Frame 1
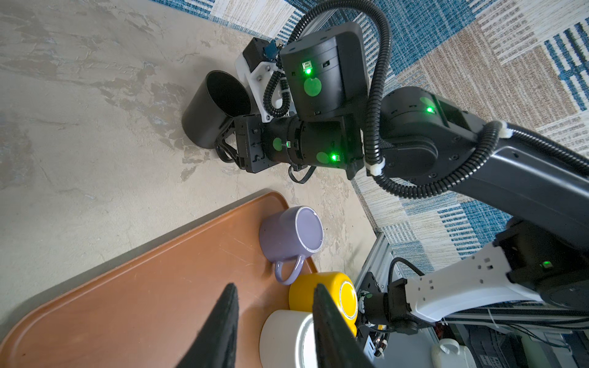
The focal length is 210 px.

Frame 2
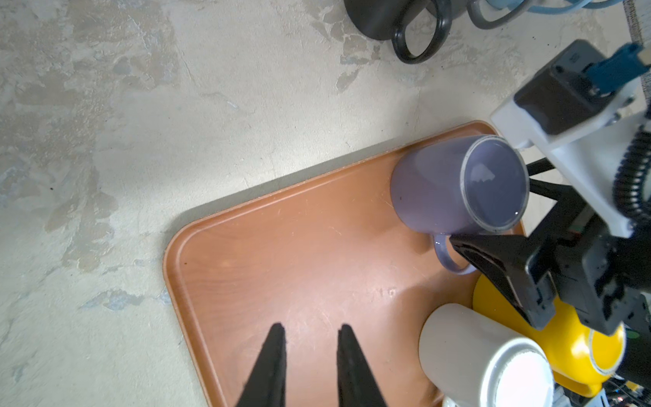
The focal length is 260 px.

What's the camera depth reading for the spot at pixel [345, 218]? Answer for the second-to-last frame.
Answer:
0.612 metres
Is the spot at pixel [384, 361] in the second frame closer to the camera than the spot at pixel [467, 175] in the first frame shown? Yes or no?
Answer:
no
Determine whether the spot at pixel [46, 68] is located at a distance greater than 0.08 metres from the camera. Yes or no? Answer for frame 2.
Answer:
yes
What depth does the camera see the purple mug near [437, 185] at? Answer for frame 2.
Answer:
0.224 metres
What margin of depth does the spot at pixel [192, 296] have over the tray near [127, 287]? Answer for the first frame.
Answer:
0.041 metres
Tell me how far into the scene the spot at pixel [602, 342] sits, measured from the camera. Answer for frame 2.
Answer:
0.232 metres
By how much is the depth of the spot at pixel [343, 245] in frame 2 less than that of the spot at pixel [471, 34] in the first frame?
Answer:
0.238 metres
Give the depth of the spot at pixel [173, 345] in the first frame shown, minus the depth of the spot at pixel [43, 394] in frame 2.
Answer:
0.052 metres
